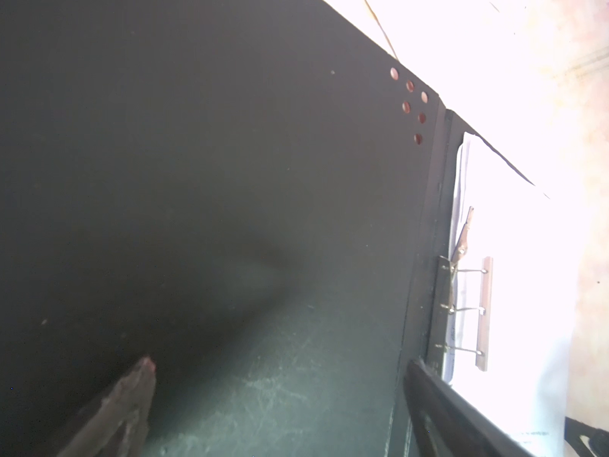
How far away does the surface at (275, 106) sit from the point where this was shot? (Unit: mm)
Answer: 124 mm.
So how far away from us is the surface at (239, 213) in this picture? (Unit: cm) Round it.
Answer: 11 cm.
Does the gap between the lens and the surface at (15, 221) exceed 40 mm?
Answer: Yes.
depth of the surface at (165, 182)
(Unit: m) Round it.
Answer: 0.09 m.
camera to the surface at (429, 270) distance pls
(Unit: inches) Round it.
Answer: 7 in.
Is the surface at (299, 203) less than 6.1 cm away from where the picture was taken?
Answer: No.
